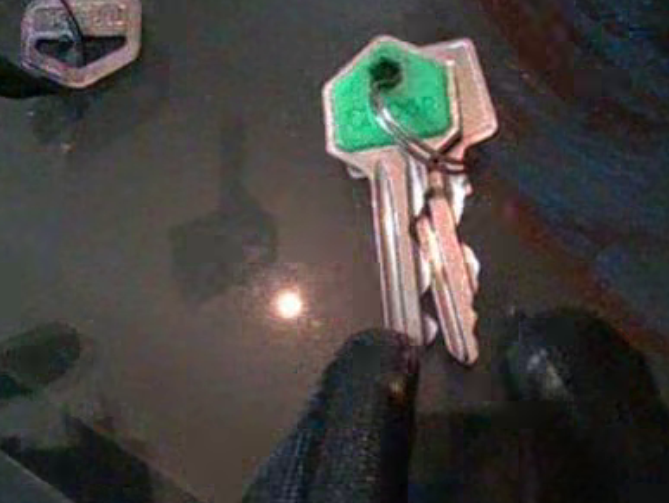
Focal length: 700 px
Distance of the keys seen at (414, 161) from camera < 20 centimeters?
Yes
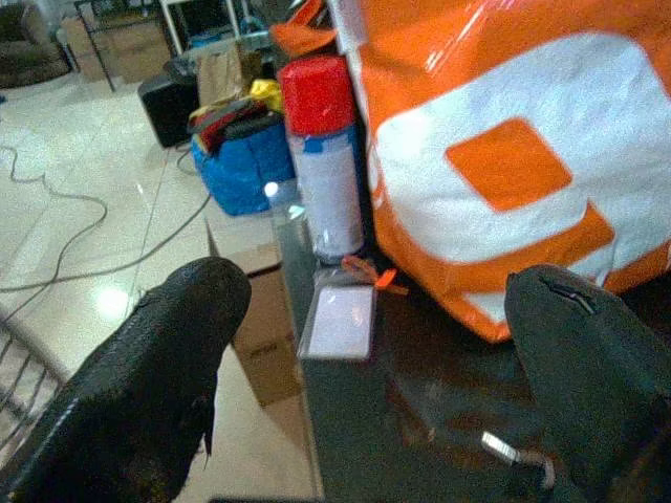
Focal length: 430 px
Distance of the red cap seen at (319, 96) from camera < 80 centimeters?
Yes
